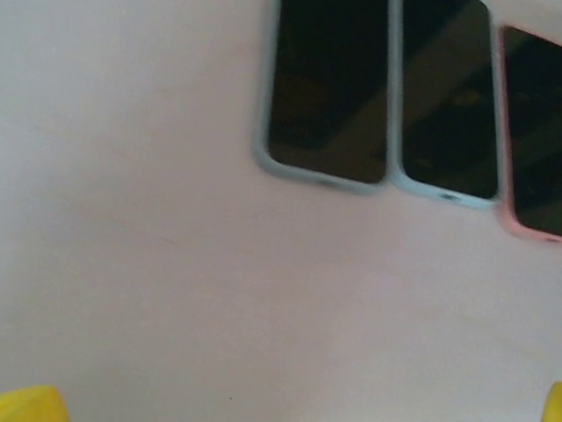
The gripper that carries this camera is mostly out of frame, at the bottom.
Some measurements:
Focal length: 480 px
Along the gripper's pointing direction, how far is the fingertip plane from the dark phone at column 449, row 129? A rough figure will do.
8 in
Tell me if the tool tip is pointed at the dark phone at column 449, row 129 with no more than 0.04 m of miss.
No
